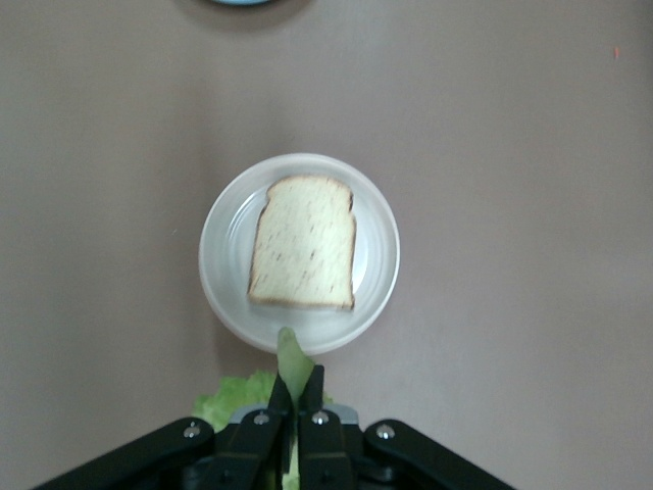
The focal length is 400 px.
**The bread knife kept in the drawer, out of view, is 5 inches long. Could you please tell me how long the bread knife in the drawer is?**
The bread knife in the drawer is 5 inches long.

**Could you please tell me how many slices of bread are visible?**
There is one slice of bread visible.

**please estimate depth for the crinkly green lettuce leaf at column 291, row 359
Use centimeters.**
15.5

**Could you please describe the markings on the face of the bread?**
Small dark specks

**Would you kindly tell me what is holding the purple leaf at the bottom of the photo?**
The leaf is green; a black gripper holds it.

